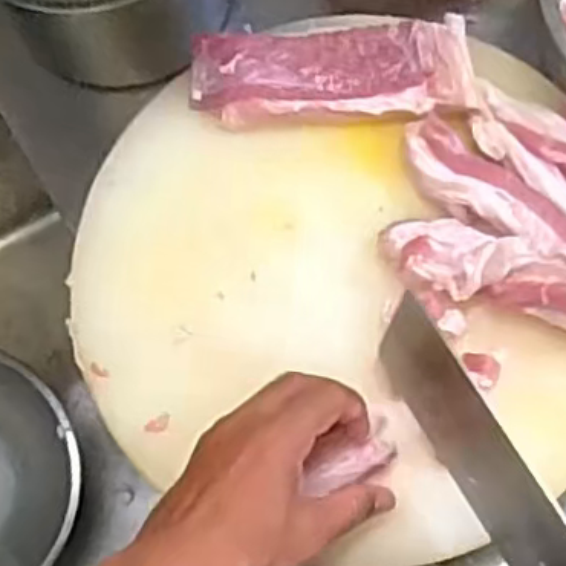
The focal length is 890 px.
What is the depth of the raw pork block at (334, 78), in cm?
57.0
